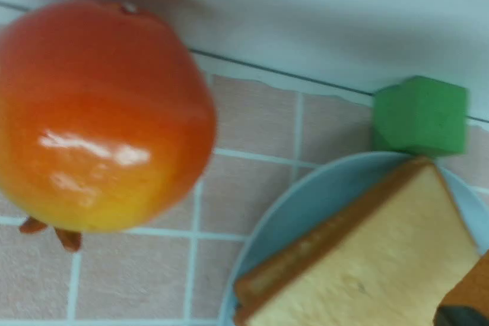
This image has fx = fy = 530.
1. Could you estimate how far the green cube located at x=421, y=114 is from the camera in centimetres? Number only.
26.3
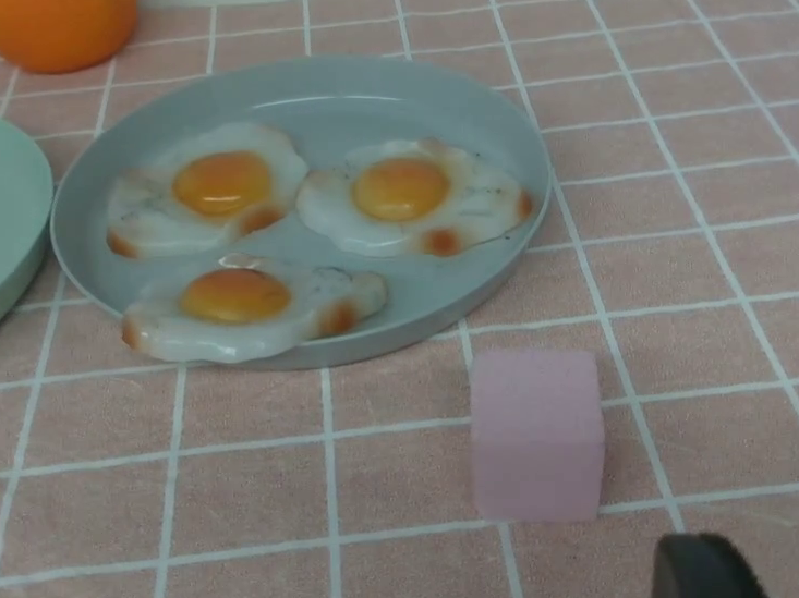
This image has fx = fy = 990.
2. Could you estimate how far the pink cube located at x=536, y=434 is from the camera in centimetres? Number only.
25.0
